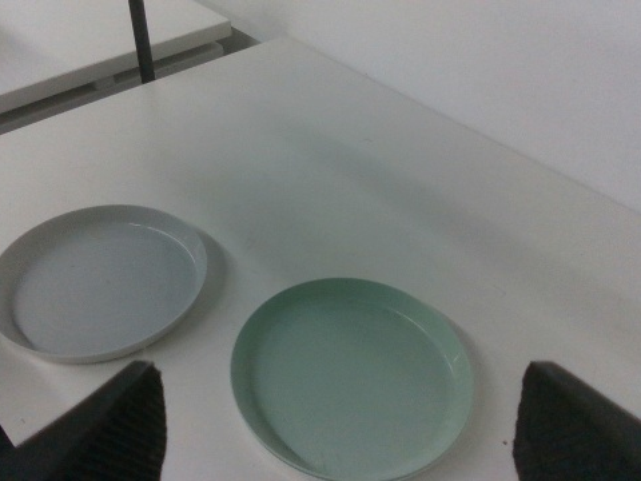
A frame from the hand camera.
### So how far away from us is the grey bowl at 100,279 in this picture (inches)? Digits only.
21

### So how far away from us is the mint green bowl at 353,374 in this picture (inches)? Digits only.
18

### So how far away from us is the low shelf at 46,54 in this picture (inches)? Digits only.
34

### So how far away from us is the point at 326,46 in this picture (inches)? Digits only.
35

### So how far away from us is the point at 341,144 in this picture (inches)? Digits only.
28

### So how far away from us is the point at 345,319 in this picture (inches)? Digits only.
20

